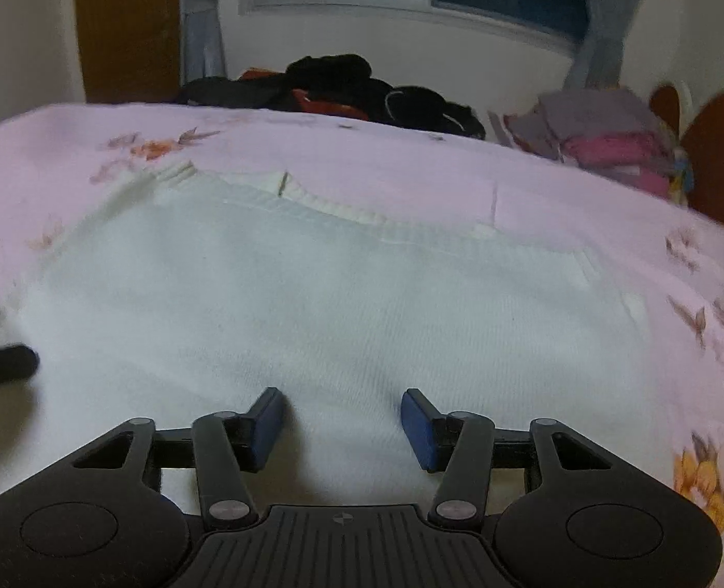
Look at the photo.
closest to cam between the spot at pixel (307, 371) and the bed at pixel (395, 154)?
the spot at pixel (307, 371)
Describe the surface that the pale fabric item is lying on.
It is lying on a pink sheet with a floral print, which looks like bedding.
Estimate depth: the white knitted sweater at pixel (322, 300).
20.6 centimeters
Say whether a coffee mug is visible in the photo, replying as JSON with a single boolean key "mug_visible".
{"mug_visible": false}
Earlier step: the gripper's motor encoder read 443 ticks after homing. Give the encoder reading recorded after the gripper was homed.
443 ticks
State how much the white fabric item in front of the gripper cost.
The photo can't show what the white fabric item cost, so I can't tell.
